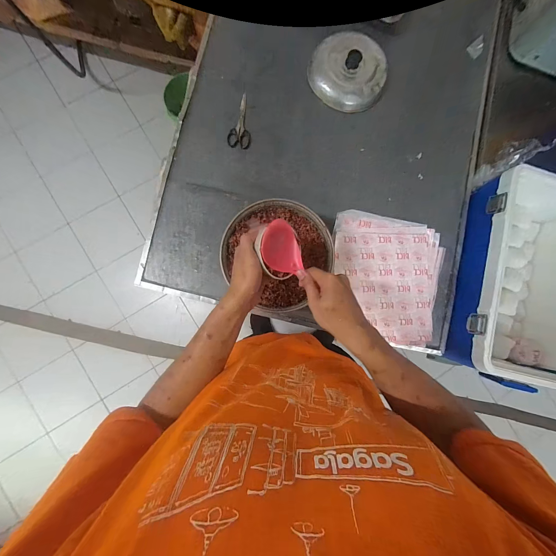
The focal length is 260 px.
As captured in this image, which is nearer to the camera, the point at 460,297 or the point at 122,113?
the point at 460,297

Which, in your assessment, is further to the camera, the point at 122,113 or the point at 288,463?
the point at 122,113

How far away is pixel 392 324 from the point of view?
2.185 ft

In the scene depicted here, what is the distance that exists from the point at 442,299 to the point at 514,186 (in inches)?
11.93

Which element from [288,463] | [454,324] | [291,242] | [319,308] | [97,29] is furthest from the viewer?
[97,29]

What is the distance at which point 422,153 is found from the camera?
2.343ft

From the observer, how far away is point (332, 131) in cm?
70.0

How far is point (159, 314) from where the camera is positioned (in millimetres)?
1380

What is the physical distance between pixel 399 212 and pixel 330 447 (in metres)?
0.643

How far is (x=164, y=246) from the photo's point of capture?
645 millimetres

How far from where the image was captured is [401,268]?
26.81 inches

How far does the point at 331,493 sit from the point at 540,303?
89.5 cm

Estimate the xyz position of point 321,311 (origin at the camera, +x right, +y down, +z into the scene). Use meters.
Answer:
(0.064, 0.050, 0.387)

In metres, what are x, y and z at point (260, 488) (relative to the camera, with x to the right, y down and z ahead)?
(-0.012, 0.153, 0.191)

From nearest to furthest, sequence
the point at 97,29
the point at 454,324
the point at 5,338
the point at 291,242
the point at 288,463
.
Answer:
the point at 288,463, the point at 291,242, the point at 454,324, the point at 97,29, the point at 5,338

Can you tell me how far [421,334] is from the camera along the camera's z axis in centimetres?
66.5

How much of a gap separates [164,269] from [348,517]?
0.598 m

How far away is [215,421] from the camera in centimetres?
25.2

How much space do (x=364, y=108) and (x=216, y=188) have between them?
0.443 m

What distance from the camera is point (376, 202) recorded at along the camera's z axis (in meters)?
0.713

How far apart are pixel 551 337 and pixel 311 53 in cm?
98.4

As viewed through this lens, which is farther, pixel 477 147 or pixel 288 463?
pixel 477 147

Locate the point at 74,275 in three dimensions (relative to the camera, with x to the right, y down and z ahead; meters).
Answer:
(-1.118, -0.016, 1.447)
